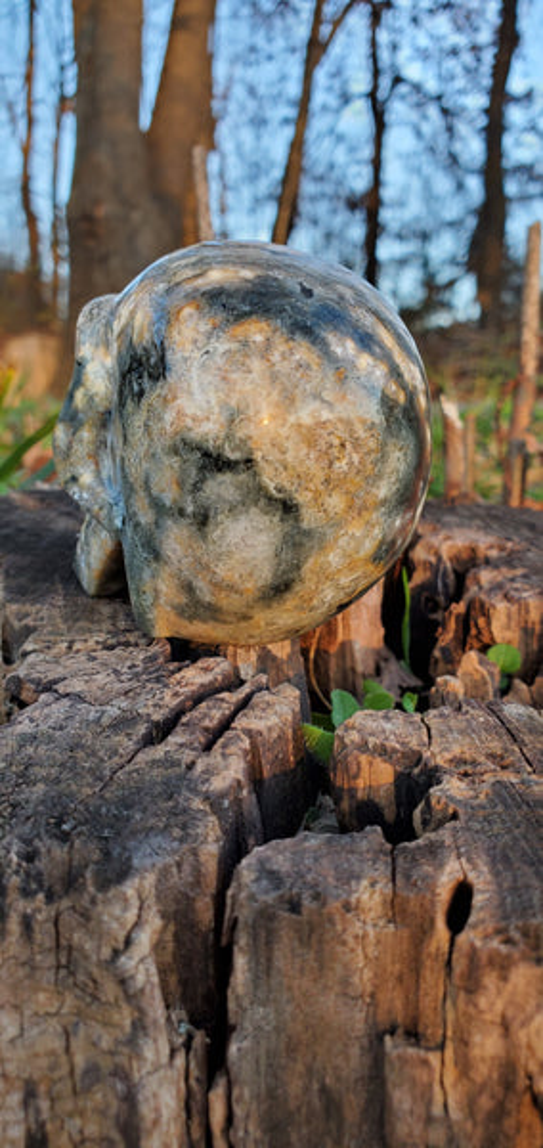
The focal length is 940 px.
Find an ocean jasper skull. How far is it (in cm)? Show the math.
Position in the image: (243, 442)
Edges: (213, 641), (274, 247)
Apparent size = sqrt((274 - 213)**2 + (641 - 247)**2) = 399 px
Actual size ~ 8.5 cm
Distance = focal length * actual size / apparent size = 940 * 8.5 / 399 = 20.0 cm
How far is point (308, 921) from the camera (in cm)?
14.5
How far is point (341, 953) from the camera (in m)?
0.146
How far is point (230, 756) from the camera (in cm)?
17.5
